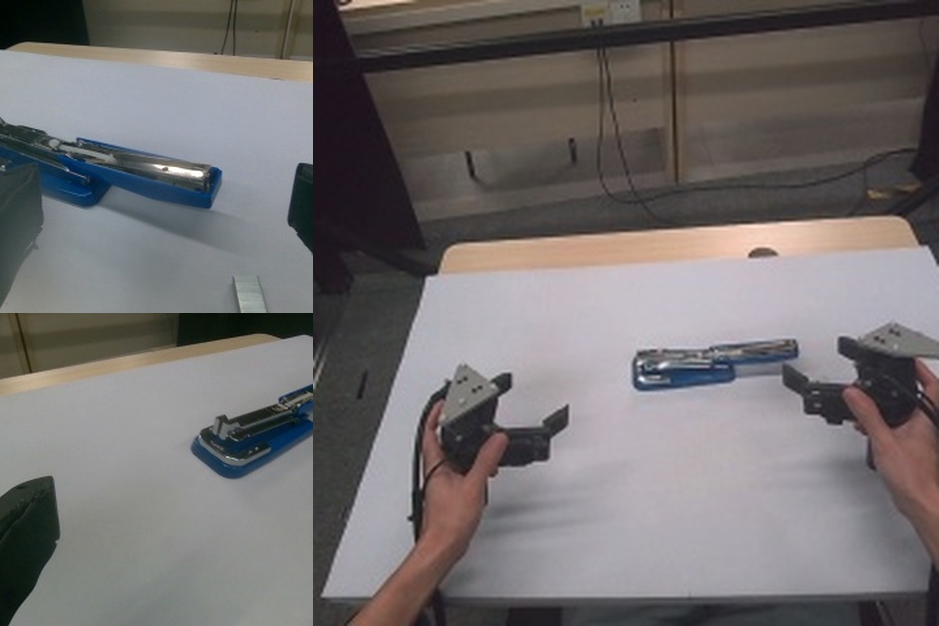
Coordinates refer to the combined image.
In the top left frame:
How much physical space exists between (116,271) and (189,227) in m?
0.053

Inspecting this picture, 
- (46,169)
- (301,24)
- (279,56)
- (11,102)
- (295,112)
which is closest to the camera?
(46,169)

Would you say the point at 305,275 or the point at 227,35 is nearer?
the point at 305,275

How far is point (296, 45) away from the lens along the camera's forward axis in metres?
1.279

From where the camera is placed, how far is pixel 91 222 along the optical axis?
0.192 metres

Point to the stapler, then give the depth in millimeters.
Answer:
(96, 167), 189 millimeters

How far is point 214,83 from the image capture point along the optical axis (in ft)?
1.053

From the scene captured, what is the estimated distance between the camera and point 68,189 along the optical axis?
20.4 cm

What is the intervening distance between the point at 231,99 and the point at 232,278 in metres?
0.188

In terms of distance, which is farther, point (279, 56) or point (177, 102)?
point (279, 56)

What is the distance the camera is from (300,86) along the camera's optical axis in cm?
29.7

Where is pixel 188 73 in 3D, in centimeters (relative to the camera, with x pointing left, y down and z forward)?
(-3.8, -10.1, 34.7)

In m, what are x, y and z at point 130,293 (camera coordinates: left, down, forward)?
(0.014, 0.075, 0.153)

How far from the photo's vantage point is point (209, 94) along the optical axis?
30.4 centimetres

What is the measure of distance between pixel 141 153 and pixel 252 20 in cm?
131.9

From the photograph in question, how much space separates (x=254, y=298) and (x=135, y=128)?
6.91 inches

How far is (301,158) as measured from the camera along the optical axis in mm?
219

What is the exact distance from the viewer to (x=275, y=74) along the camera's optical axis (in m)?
0.362
